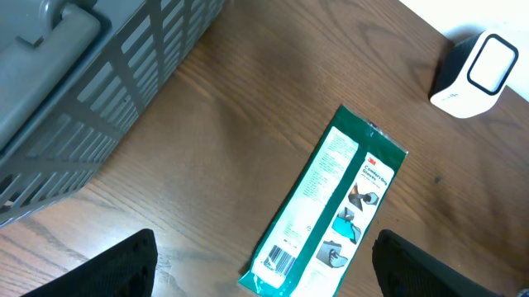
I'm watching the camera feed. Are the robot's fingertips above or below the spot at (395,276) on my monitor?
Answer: In the image, the robot's fingertips are above the spot at (395,276).
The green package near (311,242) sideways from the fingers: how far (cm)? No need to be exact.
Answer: Approximately 6 centimetres to the right.
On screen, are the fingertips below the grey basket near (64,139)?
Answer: Yes.
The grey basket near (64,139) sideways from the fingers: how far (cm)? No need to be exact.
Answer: Approximately 12 centimetres to the left.
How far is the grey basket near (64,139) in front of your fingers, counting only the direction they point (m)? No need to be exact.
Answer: 0.07 metres ahead.
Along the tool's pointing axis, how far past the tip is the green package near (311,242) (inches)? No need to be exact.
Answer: 8 inches ahead.
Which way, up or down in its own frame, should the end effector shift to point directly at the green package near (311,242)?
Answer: Shift down.
